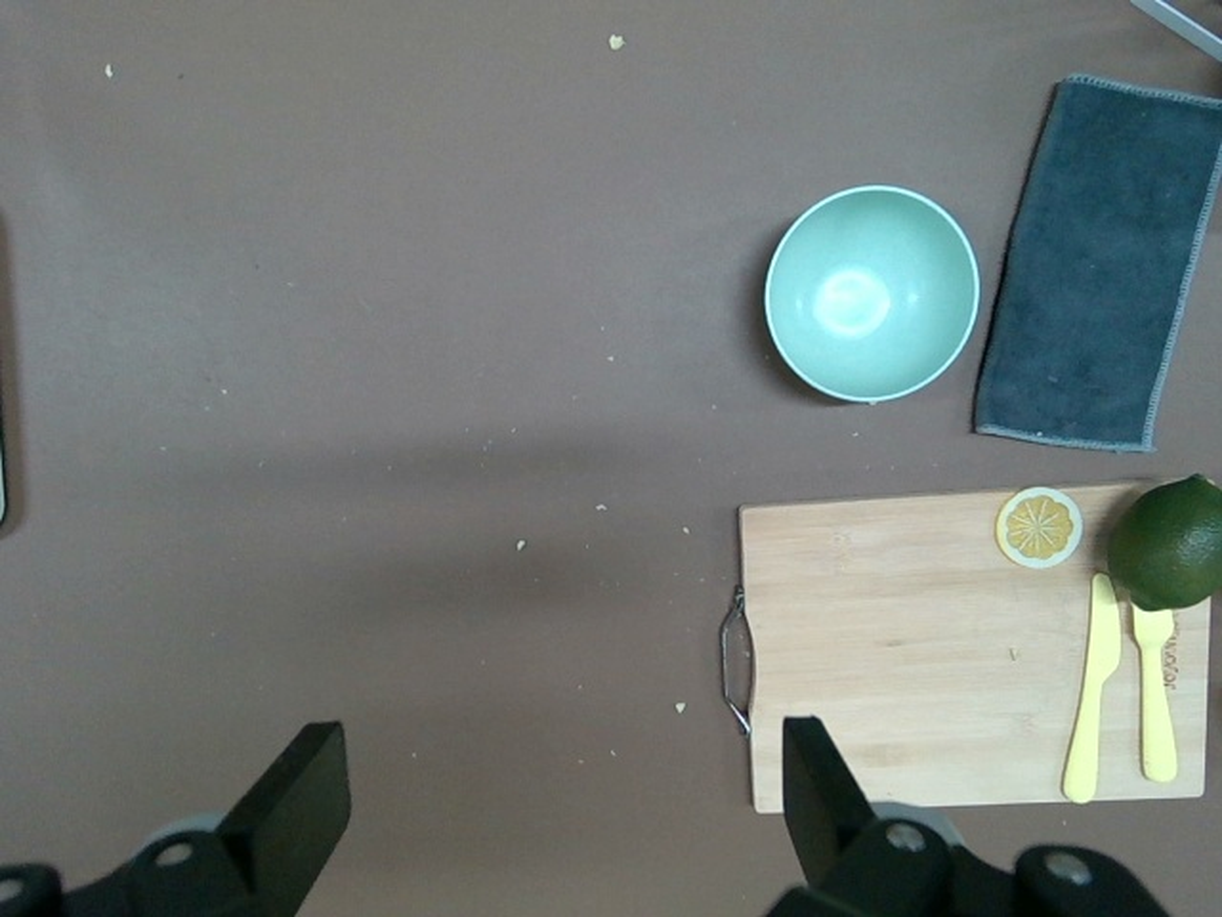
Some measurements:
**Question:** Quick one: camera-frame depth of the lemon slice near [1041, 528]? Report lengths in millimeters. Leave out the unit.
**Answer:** 512

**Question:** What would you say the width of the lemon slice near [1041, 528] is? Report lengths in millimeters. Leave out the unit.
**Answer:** 59

